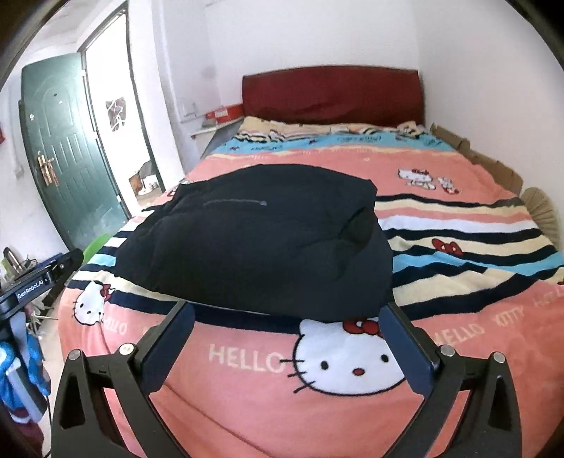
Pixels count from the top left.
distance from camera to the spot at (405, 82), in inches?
approx. 45.7 in
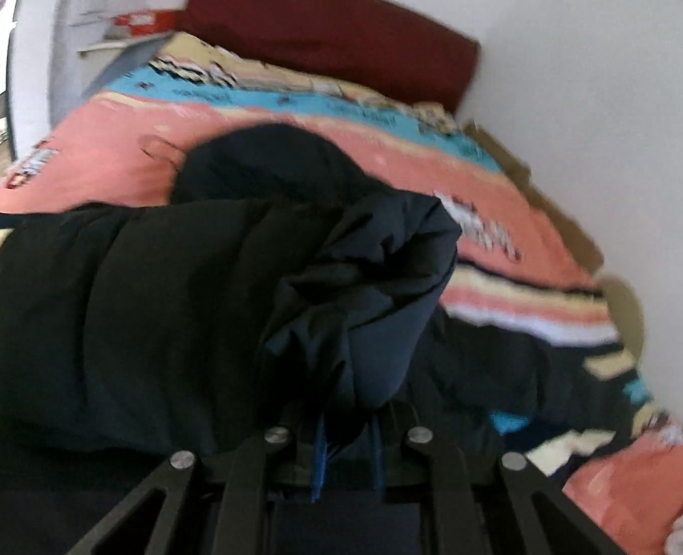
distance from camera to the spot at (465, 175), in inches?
approx. 35.5 in
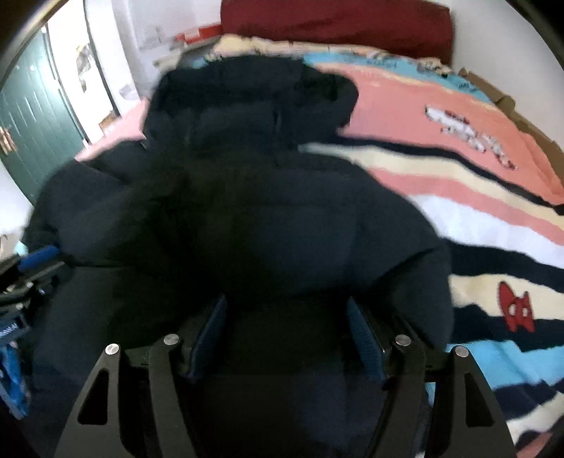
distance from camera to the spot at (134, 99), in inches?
approx. 33.0 in
